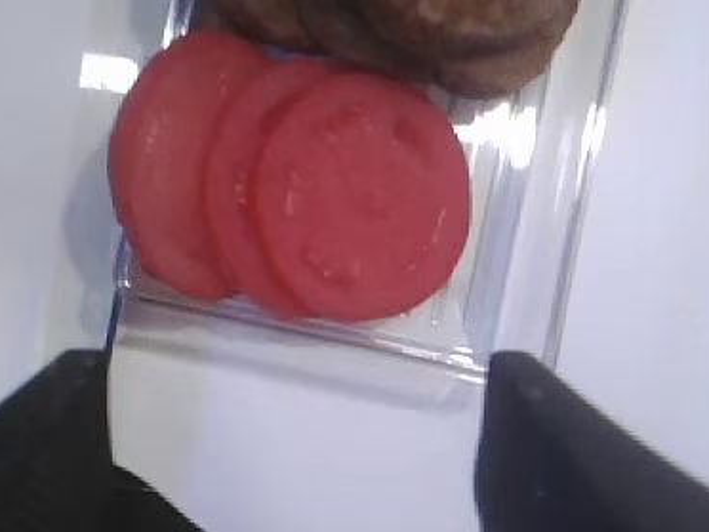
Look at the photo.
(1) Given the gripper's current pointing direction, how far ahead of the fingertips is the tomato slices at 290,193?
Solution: The approach-axis offset between the TCP and the tomato slices at 290,193 is 6.1 inches.
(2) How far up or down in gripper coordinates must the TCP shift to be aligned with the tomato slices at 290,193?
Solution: The up/down offset of the tomato slices at 290,193 from the tool axis, in the gripper's frame, is 0.9 inches down.
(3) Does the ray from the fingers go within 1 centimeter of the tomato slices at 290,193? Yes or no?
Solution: no
